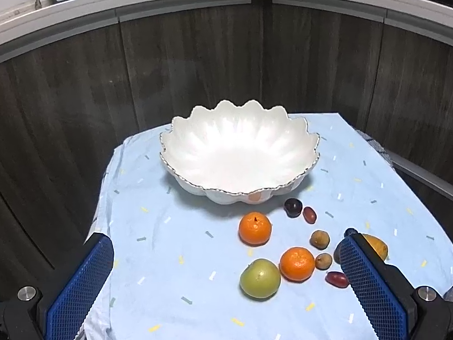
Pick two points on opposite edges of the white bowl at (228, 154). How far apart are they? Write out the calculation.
Physical size ~ 26.6 cm
Opposite edges: (160, 152), (317, 152)
Apparent size = 317 - 160 = 157 px
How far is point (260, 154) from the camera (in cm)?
53.9
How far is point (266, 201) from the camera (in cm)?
44.2
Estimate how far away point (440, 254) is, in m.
0.31
